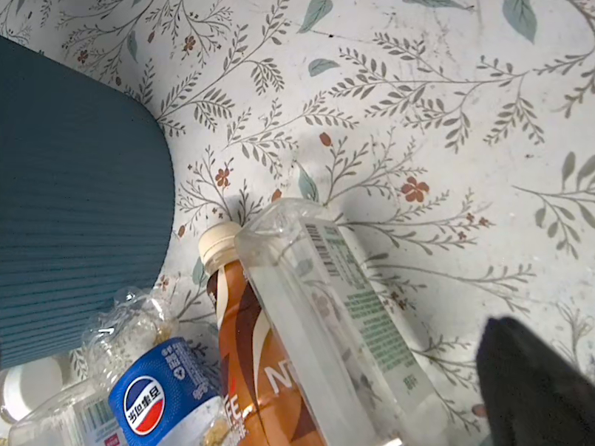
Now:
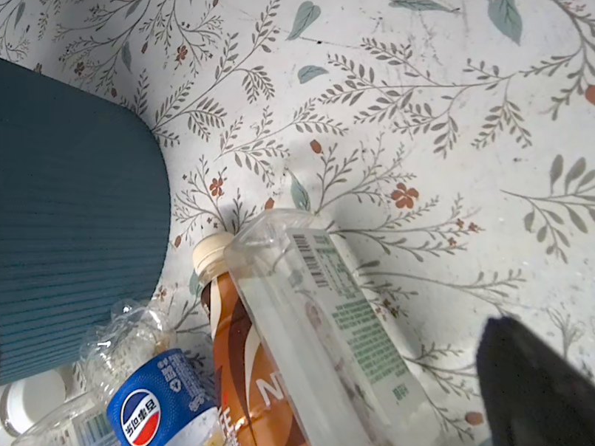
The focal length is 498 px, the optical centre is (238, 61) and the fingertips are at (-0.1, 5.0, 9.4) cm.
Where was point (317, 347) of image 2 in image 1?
[327, 336]
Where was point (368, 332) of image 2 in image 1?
[377, 323]
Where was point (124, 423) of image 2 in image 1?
[127, 410]
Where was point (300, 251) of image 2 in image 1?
[312, 240]
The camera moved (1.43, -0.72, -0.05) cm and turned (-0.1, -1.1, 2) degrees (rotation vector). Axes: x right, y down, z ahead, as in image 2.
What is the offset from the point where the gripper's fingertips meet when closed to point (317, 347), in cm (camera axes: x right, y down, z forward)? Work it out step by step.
Same point in image 1: (327, 336)
Lens distortion: small
With the camera's turn undone = (327, 336) rotated by (0.1, 1.1, -2) degrees = (346, 332)
Disparity in x = 346 - 317 = 29 px
Pixels from centre = 346 - 238 = 108 px
Depth = (focal length * move right - pixels from centre * move ahead) / disparity = (498 * 1.43 - 108 * (-0.05)) / 29 = (712.14 - (-5.4)) / 29 = 717.54 / 29 = 24.7 cm
Right of the camera ~ 3.9 cm
Down from the camera ~ 13.3 cm
From the fingertips = (right, down, depth) - fingertips = (3.9, 13.3, 24.7) - (-0.1, 5.0, 9.4) = (4.0, 8.3, 15.3) cm
Between the fingers? no
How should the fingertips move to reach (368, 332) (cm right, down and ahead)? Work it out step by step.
Same point in image 1: (377, 323)
Lens distortion: small
With the camera's turn undone = (377, 323) rotated by (0.1, 1.1, -2) degrees = (396, 318)
Disparity in x = 396 - 368 = 28 px
Pixels from centre = 396 - 238 = 158 px
Depth = (focal length * move right - pixels from centre * move ahead) / disparity = (498 * 1.43 - 158 * (-0.05)) / 28 = (712.14 - (-7.9)) / 28 = 720.04 / 28 = 25.7 cm
Right of the camera ~ 6.7 cm
Down from the camera ~ 13.2 cm
From the fingertips = (right, down, depth) - fingertips = (6.7, 13.2, 25.7) - (-0.1, 5.0, 9.4) = (6.8, 8.2, 16.3) cm
Between the fingers? no
